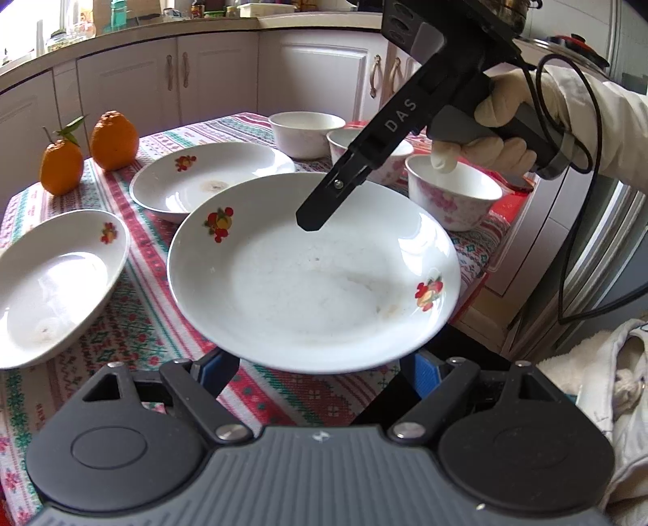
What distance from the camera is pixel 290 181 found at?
0.710 feet

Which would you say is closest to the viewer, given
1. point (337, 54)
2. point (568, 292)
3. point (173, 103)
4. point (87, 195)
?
point (87, 195)

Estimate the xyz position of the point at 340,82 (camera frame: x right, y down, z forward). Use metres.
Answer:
(0.065, -0.632, 0.866)

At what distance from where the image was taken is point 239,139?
1.528ft

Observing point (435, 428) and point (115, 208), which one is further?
point (115, 208)

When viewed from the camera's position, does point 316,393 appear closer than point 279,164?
Yes

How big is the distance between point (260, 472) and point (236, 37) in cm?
133.0

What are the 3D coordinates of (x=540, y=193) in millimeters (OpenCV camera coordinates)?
(582, -208, 624)

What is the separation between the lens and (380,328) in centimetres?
16.3

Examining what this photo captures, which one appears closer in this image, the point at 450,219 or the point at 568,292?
the point at 450,219

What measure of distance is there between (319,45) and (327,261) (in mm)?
998

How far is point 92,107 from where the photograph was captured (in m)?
0.671

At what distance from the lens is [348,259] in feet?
0.660

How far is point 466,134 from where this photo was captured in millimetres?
173

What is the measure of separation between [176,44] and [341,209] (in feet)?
3.521

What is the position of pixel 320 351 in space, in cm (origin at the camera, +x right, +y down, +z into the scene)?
(0.0, 4.1, 15.2)

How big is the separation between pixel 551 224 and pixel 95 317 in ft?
3.045

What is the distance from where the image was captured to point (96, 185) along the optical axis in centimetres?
33.0

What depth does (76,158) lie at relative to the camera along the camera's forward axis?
0.305m

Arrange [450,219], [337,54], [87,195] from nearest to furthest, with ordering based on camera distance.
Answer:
[450,219]
[87,195]
[337,54]

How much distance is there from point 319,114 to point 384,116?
0.347 metres

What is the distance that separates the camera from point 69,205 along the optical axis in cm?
29.1

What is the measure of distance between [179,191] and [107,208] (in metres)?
0.094
